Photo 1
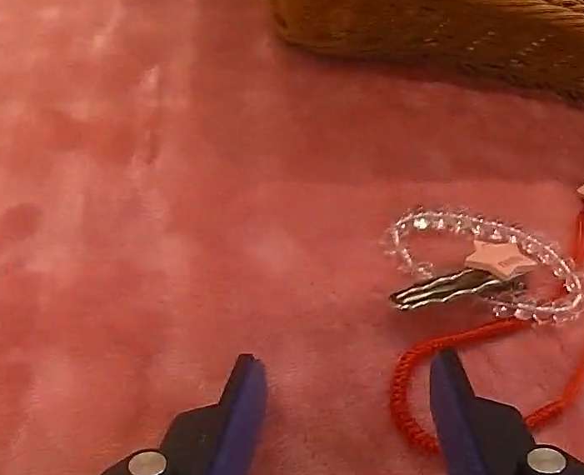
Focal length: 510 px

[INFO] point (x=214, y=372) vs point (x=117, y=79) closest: point (x=214, y=372)
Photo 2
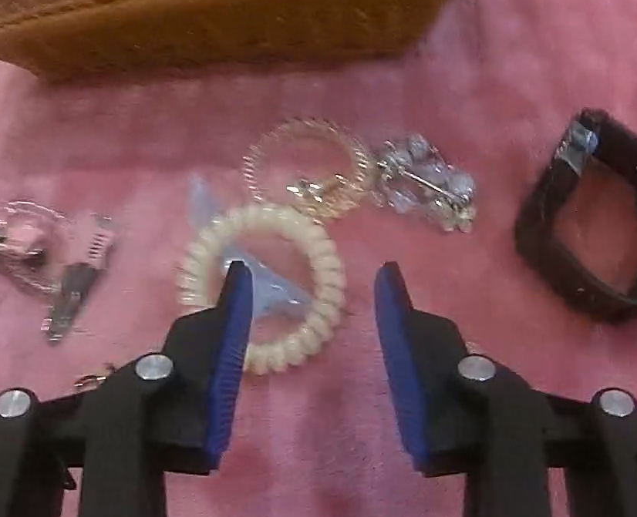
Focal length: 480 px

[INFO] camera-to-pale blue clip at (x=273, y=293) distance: 15.2 centimeters
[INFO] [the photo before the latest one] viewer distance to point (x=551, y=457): 7.3 centimeters
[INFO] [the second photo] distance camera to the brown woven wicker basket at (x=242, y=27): 18.4 centimeters
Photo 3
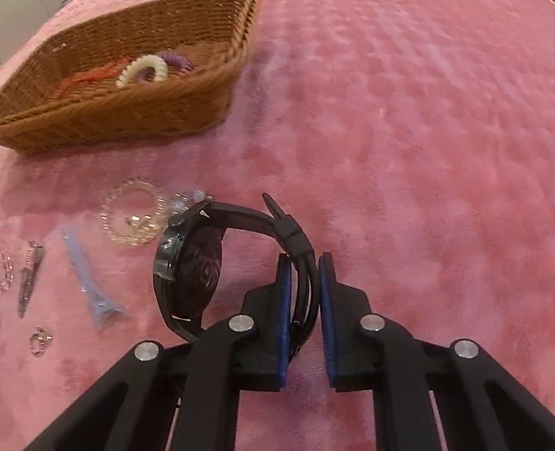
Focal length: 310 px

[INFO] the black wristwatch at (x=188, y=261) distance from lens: 11.0 centimeters
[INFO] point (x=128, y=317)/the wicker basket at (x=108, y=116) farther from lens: the wicker basket at (x=108, y=116)
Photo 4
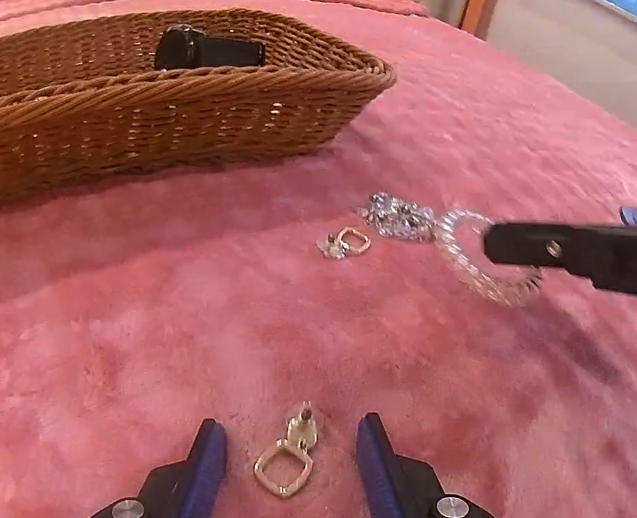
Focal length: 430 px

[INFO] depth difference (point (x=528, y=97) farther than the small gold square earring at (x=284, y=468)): 47.2 centimeters
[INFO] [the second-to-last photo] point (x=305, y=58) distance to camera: 24.9 centimeters
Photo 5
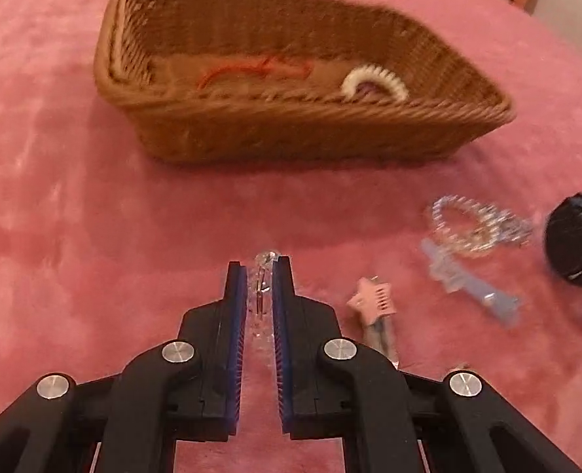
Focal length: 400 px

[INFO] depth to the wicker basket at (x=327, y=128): 21.5 centimeters
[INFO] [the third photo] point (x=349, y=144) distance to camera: 19.2 centimeters
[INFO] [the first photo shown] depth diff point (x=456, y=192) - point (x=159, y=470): 10.2 centimeters
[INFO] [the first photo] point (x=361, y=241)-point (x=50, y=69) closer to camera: point (x=361, y=241)
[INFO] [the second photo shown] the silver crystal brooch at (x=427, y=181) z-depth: 16.5 centimeters
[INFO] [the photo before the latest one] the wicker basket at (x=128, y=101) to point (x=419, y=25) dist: 99.4 centimeters
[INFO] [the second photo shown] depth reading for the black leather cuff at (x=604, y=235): 14.9 centimeters
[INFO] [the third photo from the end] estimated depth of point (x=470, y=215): 15.8 centimeters
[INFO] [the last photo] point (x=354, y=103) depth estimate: 20.1 centimeters
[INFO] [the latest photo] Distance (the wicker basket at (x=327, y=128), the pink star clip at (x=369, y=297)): 9.4 centimeters
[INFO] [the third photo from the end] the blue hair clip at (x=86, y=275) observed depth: 16.2 centimeters
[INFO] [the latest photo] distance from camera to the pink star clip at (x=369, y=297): 19.7 centimeters
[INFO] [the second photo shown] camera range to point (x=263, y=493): 13.2 centimeters
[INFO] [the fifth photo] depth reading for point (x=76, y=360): 14.4 centimeters
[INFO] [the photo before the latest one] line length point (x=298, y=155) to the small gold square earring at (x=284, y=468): 18.3 centimeters
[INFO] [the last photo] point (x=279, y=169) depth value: 24.5 centimeters
